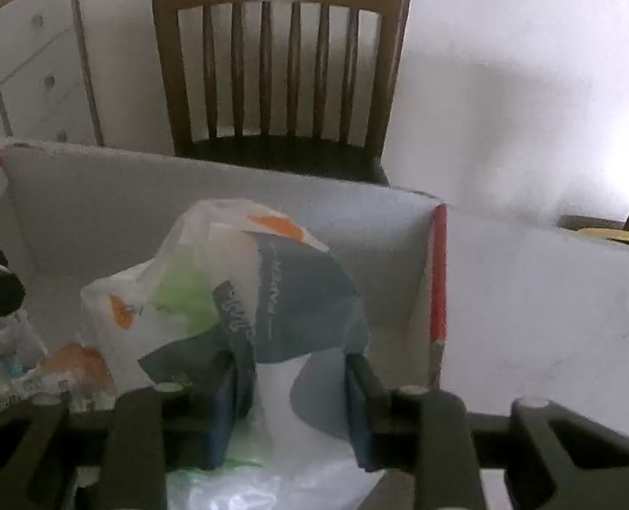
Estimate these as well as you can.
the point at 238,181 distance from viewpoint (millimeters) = 300
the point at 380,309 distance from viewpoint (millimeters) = 353
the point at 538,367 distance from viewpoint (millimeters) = 343
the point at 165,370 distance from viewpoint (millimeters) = 163
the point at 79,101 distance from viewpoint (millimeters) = 1120
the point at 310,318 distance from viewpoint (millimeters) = 147
